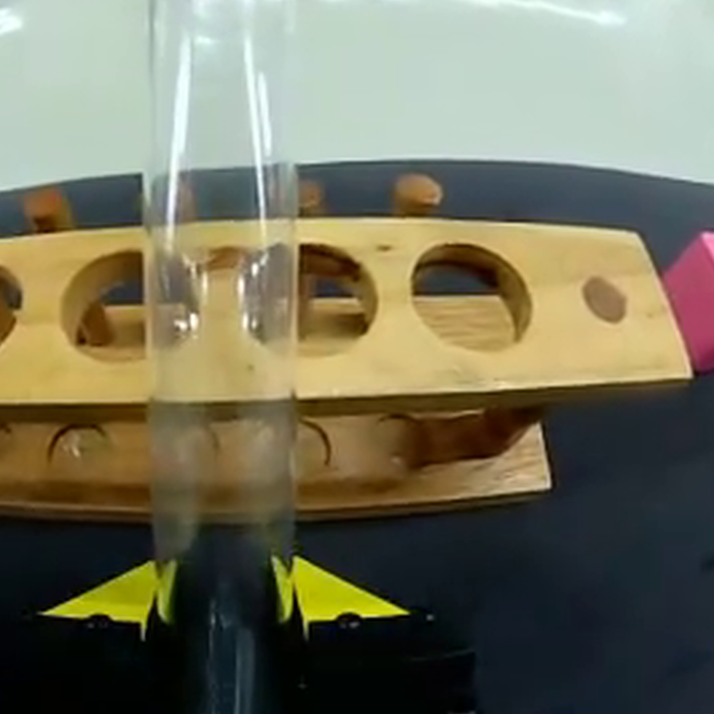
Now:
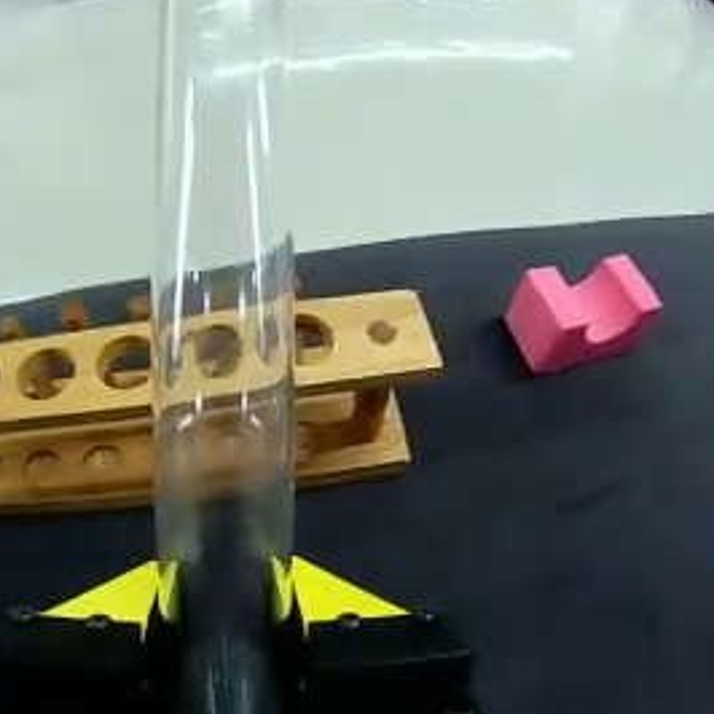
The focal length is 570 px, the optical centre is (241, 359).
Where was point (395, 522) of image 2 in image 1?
[514, 578]
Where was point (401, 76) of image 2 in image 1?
[454, 13]
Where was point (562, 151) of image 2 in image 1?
[615, 115]
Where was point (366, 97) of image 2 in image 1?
[416, 30]
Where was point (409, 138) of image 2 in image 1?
[459, 76]
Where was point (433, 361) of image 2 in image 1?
[680, 368]
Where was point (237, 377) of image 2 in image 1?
moved
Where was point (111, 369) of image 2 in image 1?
[89, 312]
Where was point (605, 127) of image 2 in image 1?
[660, 98]
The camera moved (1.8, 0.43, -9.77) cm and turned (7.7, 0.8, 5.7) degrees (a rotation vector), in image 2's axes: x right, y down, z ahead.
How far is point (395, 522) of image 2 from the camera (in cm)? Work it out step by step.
Same point in image 1: (514, 578)
Lens distortion: too large to triangulate
Depth by eye ≈ 23.3 cm
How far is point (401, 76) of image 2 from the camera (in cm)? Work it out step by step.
Same point in image 1: (454, 13)
Lens distortion: too large to triangulate
Depth by eye ≈ 208.8 cm
